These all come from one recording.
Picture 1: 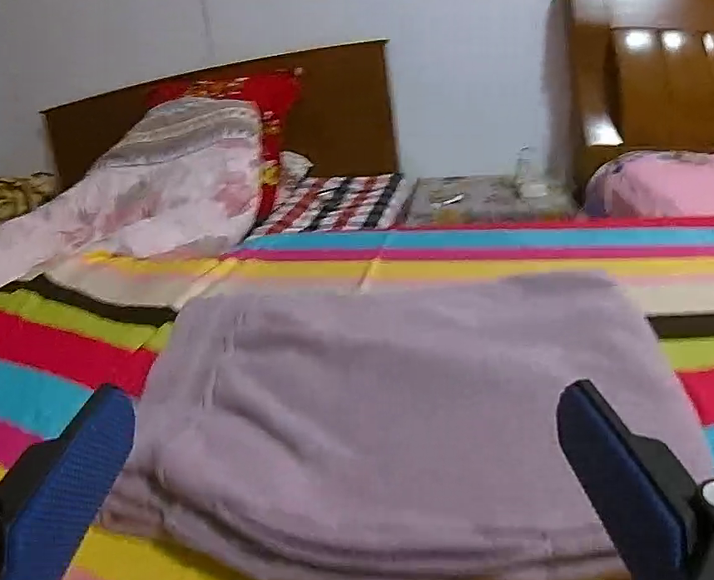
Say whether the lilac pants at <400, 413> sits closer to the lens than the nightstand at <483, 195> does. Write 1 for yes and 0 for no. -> 1
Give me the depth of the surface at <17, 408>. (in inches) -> Around 14.0 in
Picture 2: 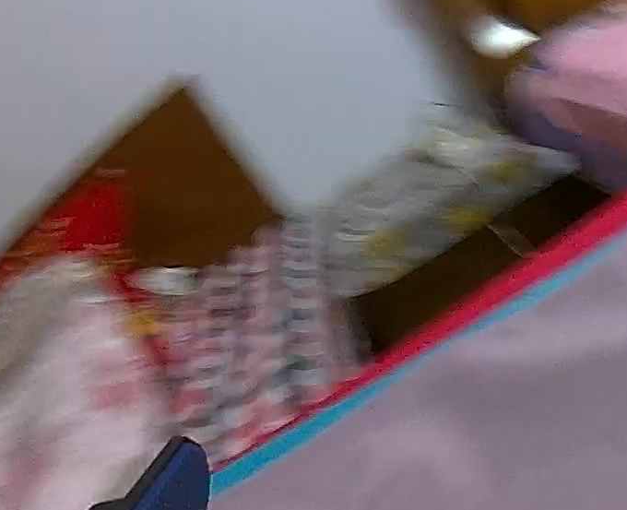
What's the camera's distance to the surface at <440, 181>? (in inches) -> Around 46.9 in
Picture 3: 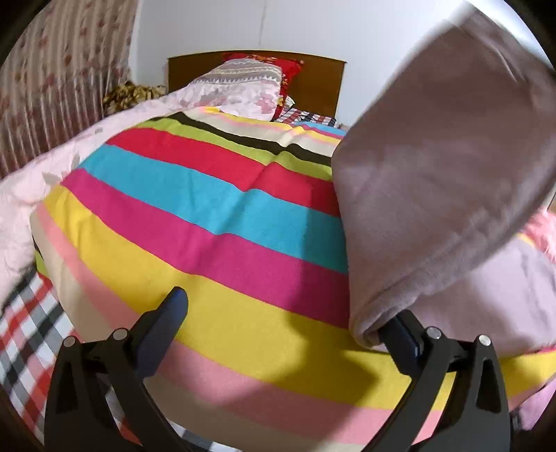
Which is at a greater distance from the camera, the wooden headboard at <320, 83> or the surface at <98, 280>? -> The wooden headboard at <320, 83>
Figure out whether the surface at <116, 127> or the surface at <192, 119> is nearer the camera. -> The surface at <192, 119>
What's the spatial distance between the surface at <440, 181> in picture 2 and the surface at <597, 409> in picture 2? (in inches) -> Around 39.4 in
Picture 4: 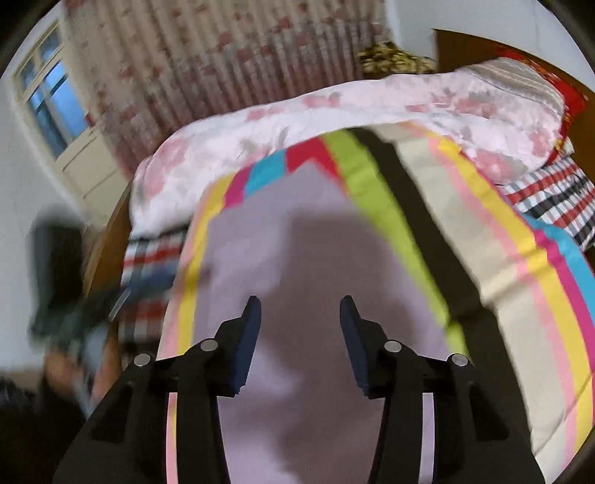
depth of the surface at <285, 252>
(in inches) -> Around 9.3 in
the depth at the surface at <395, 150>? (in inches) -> Around 11.4 in
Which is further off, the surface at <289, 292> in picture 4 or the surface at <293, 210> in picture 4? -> The surface at <293, 210> in picture 4
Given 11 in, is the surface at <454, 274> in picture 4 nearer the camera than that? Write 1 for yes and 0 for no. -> 1
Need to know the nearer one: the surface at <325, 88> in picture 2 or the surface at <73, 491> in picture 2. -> The surface at <73, 491> in picture 2
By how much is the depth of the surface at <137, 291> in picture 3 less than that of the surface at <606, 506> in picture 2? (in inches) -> 2.4 in
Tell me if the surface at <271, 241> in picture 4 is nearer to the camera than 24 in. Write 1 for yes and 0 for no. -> 1
